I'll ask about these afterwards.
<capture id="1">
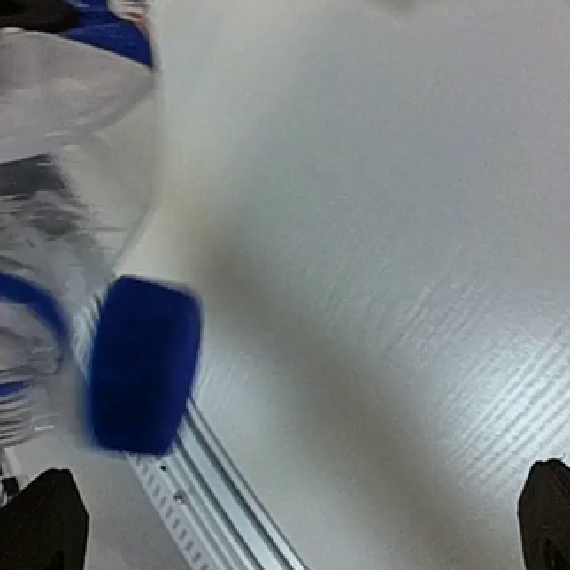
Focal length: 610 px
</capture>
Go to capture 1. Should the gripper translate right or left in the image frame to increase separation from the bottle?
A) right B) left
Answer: A)
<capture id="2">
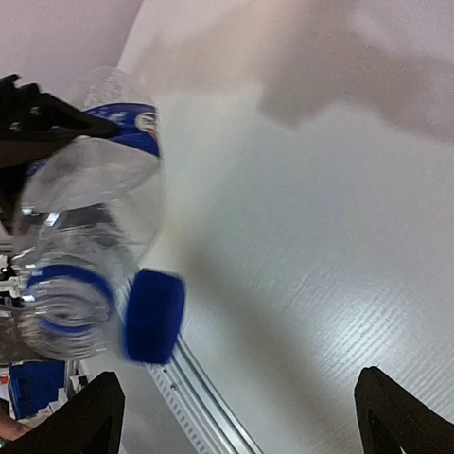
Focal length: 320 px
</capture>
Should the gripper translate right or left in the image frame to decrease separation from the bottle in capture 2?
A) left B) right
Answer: A)
